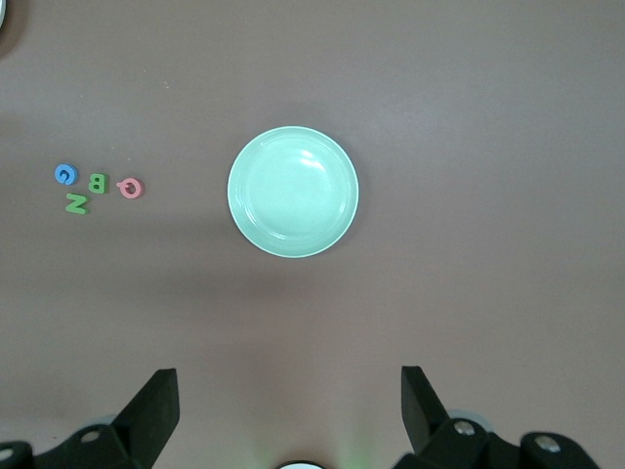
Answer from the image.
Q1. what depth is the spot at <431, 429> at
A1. 0.113 metres

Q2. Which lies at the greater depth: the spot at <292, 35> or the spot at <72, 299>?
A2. the spot at <72, 299>

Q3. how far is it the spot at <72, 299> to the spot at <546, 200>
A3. 0.794 metres

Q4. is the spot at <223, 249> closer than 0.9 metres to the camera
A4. yes

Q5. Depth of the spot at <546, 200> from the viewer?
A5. 0.585 metres

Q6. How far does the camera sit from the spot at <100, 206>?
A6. 0.608 metres

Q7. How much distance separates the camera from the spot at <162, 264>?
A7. 0.623 metres

